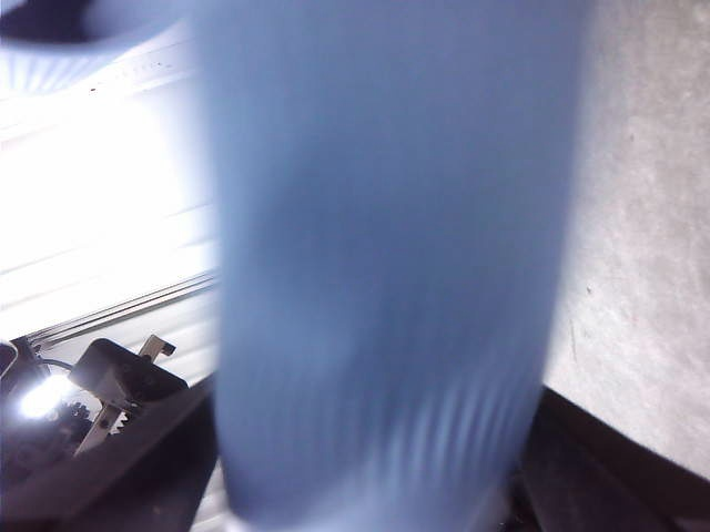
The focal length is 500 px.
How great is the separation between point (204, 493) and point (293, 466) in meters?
0.04

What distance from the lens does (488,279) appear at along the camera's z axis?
104 millimetres

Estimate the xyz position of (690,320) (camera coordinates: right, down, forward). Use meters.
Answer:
(0.159, 0.027, 0.246)

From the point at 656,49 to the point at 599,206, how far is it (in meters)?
0.10

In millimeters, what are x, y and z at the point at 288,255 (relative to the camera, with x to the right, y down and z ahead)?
(-15, -2, 100)

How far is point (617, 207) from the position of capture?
0.27m

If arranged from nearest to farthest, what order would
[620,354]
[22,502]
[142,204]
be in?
[22,502] → [620,354] → [142,204]

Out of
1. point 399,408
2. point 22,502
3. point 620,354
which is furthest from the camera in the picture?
point 620,354

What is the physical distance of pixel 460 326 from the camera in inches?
3.92

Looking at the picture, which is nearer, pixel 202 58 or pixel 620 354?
pixel 202 58

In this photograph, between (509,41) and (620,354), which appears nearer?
(509,41)

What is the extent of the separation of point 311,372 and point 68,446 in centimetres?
24.7

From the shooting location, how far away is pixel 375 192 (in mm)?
98

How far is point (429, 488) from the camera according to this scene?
0.10m

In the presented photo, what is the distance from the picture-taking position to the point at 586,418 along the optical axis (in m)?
0.10

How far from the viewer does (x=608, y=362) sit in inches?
13.30

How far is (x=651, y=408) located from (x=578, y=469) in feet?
0.86

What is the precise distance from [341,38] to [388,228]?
0.04m

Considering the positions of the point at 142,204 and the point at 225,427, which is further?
the point at 142,204

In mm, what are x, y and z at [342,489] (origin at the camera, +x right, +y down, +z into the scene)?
(-4, 43, 96)

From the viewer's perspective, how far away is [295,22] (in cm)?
10.0

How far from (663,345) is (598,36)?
164 mm

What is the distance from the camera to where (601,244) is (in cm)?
29.6
